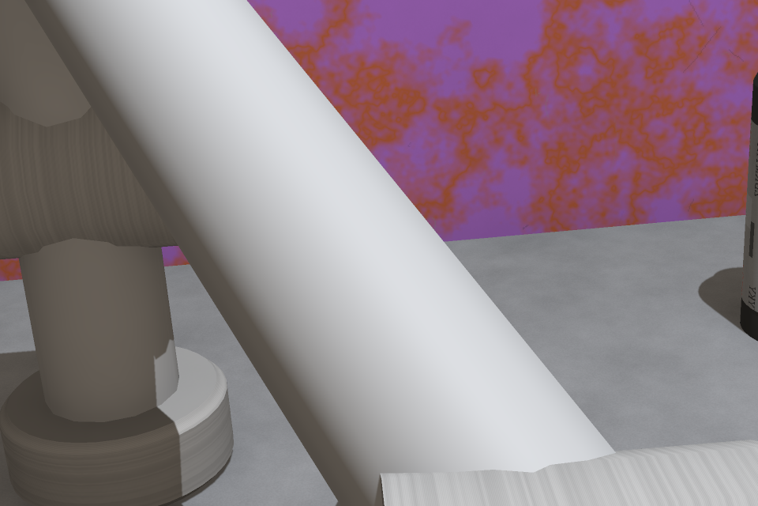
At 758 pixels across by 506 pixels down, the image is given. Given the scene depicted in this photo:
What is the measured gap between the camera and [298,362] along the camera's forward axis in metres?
0.26

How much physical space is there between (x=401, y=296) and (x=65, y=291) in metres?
0.23

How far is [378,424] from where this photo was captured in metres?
0.25

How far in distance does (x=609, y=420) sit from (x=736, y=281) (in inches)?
6.68

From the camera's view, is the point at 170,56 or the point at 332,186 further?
the point at 170,56

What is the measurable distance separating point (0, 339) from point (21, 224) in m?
0.22

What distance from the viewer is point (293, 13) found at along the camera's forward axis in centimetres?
67.4

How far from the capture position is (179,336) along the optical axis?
62.9cm

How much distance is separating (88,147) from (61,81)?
25 millimetres

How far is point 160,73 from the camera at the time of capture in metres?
0.31

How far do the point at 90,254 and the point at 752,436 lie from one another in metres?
0.28

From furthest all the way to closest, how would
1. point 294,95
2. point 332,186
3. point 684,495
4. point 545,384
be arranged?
point 294,95, point 332,186, point 545,384, point 684,495

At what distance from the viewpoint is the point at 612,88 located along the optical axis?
70.6 cm

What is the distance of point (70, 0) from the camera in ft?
1.12

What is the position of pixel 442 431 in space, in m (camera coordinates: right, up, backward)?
(0.013, -0.035, -0.239)

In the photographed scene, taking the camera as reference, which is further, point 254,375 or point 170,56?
point 254,375

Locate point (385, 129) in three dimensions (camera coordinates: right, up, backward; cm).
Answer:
(0.4, 7.3, -70.3)

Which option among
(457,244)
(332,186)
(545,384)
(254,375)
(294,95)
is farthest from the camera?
(457,244)

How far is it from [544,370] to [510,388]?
0.050 feet

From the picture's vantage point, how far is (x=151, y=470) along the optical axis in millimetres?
468

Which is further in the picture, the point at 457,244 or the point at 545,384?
the point at 457,244

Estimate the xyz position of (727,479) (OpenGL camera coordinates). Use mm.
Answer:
(65, -42, -224)

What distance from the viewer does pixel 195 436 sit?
0.48m
